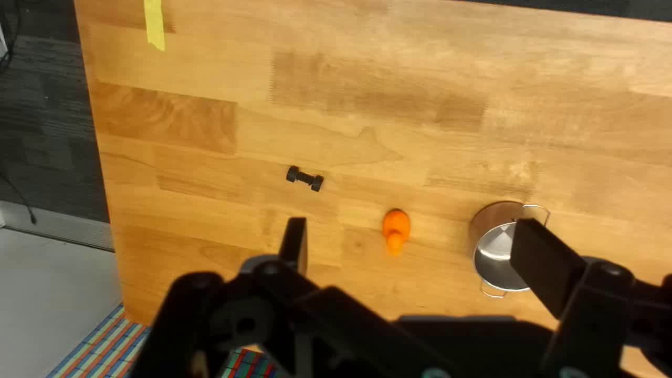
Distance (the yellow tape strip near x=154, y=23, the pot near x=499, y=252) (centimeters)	55.1
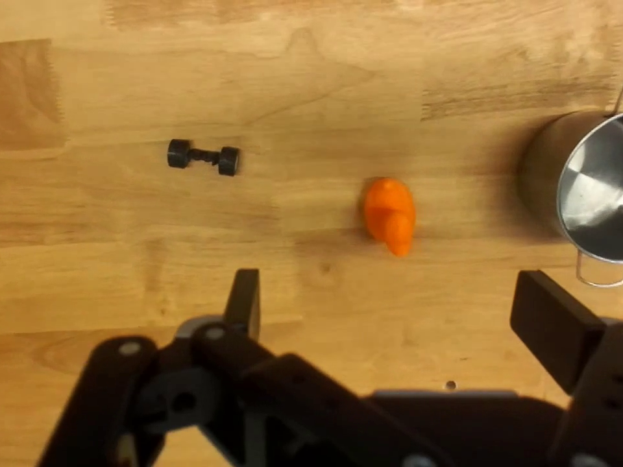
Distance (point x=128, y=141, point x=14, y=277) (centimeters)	15.8
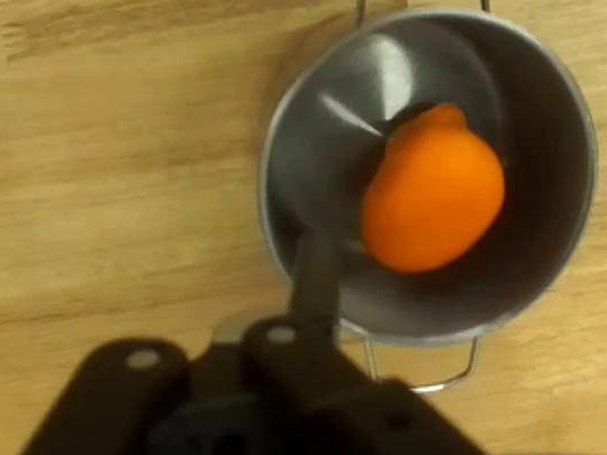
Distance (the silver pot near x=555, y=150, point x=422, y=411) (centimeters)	17.4
